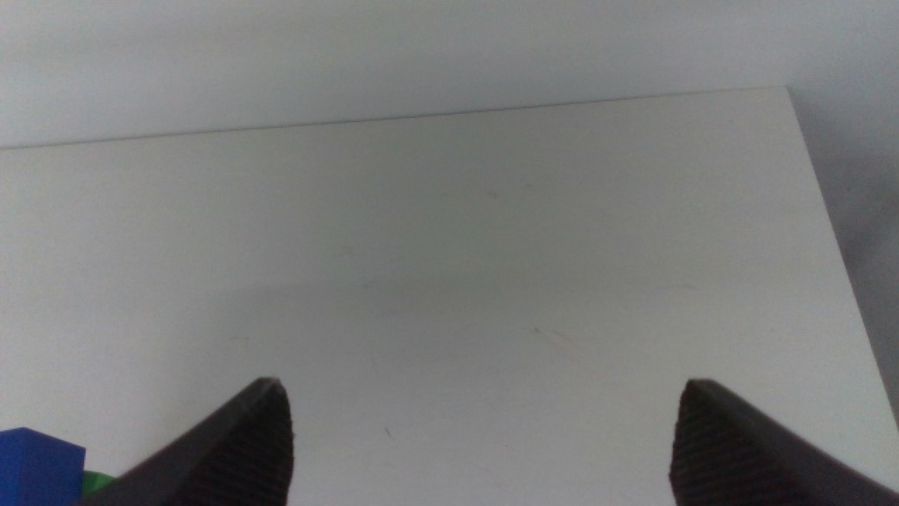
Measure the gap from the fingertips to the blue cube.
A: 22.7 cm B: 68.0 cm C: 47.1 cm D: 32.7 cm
D
